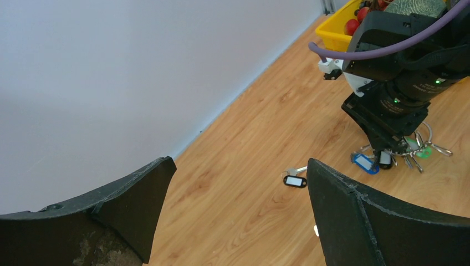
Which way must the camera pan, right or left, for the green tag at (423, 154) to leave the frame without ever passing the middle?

Left

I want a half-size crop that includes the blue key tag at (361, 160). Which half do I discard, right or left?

Left

